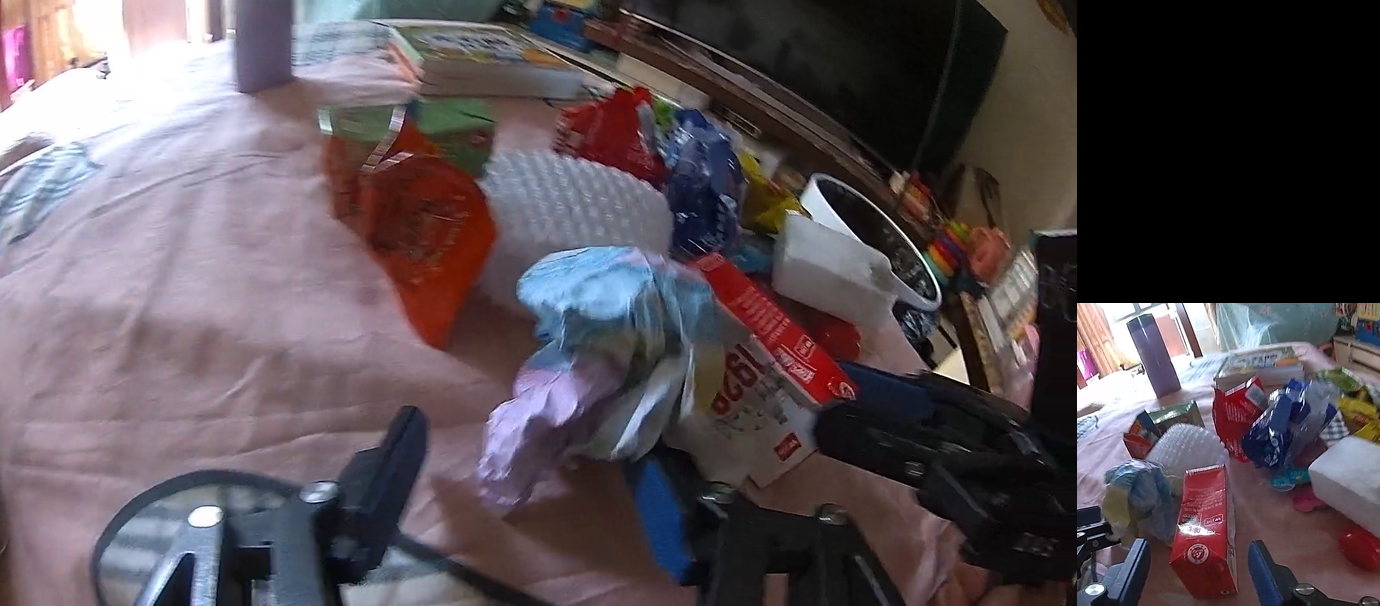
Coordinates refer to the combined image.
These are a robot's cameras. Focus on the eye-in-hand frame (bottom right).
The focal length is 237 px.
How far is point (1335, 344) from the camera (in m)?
1.186
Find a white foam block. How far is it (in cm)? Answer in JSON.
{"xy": [1372, 489], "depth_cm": 10.2}
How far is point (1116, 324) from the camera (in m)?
2.949
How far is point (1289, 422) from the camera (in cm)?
17.7
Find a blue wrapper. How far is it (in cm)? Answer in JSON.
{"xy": [1270, 438], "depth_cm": 18.0}
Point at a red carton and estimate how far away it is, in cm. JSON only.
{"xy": [1205, 527], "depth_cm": 13.2}
